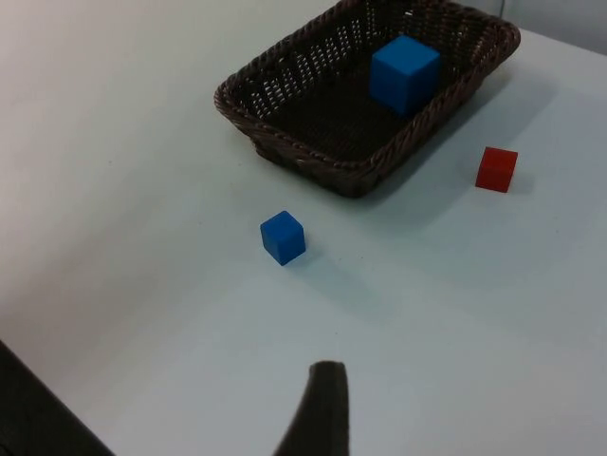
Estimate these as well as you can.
Where in the image do you see the basket, and how far from the camera (in centimetres)?
=> (x=285, y=114), 62.0 centimetres
Point to a blue cube, then give the depth in centimetres.
=> (x=404, y=73), 57.4 centimetres
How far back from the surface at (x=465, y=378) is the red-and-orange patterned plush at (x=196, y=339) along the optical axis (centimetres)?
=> I can't tell, because I don't see any red-and-orange patterned plush.
Compute the depth of the surface at (x=237, y=398) in camera coordinates. [centimetres]
=> 42.4 centimetres
